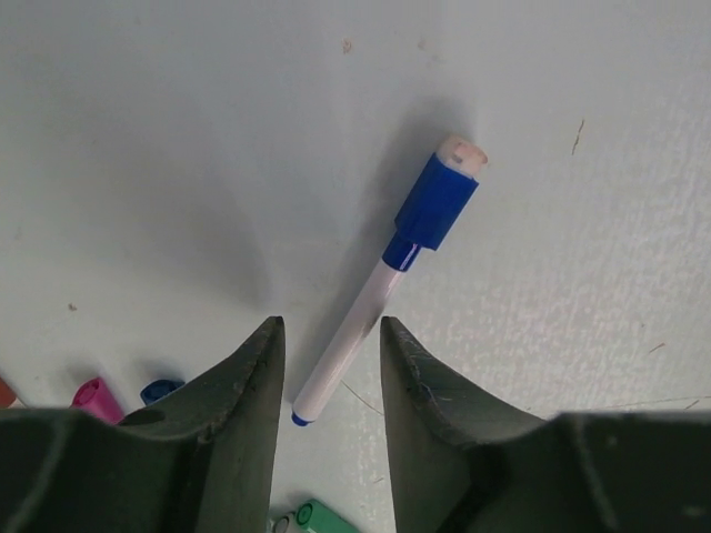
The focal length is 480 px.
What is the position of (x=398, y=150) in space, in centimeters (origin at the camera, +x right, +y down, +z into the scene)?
(1.2, -3.2, 13.3)

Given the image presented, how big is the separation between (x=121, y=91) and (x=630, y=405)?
20.7cm

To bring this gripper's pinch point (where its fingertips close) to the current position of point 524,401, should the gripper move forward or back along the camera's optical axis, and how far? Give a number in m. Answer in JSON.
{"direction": "forward", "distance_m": 0.034}

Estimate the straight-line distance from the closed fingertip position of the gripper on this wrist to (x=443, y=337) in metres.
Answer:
0.04

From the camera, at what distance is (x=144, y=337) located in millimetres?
156

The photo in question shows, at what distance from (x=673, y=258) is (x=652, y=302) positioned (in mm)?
17

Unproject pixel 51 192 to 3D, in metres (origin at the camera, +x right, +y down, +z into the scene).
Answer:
(-0.086, -0.021, 0.131)

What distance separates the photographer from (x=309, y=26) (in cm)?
11.7

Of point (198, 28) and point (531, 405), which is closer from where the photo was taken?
point (198, 28)

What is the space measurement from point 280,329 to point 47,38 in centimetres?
9.4

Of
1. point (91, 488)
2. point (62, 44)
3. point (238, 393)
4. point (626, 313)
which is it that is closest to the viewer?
point (91, 488)

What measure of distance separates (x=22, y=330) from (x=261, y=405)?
104 mm

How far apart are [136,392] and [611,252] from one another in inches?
6.62

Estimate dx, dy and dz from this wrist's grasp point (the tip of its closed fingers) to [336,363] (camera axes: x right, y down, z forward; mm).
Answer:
(1, 15, 13)

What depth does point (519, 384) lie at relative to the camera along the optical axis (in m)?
0.18

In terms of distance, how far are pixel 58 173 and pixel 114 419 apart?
0.288ft

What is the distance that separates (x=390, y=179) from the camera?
137 millimetres

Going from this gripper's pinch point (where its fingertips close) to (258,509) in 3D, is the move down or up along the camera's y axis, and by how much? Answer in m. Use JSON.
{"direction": "down", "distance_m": 0.032}

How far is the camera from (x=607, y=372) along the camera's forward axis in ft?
0.59

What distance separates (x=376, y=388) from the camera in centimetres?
17.5

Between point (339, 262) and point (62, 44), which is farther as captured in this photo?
point (339, 262)

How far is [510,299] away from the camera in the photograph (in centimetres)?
16.0

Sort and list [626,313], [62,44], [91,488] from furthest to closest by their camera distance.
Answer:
1. [626,313]
2. [62,44]
3. [91,488]

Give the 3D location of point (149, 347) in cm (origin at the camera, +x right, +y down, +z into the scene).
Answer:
(-7.0, 2.7, 15.8)

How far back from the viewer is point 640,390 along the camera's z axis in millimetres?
185

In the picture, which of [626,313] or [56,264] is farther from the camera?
[626,313]

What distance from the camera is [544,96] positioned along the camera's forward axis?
0.13 m
